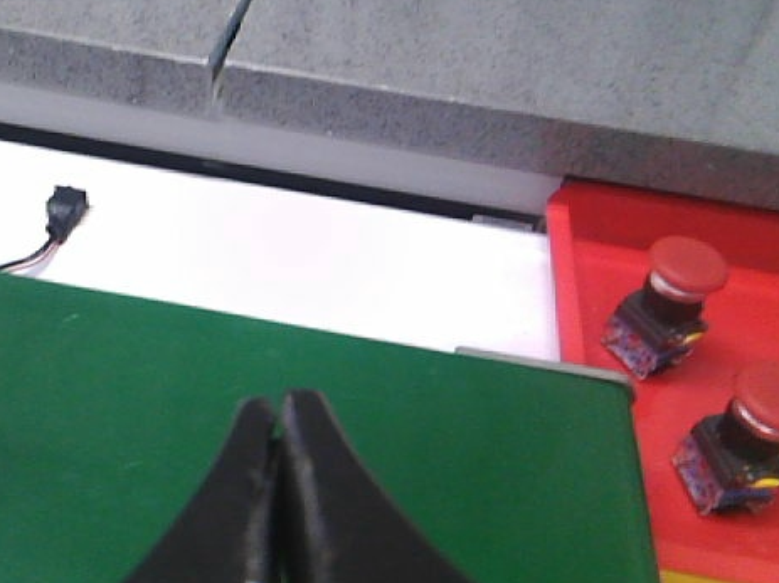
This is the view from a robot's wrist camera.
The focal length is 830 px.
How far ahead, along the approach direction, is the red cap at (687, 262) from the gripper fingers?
283 mm.

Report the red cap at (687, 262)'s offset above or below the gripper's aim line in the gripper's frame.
Down by 86 mm.

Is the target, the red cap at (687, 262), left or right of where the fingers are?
Right.

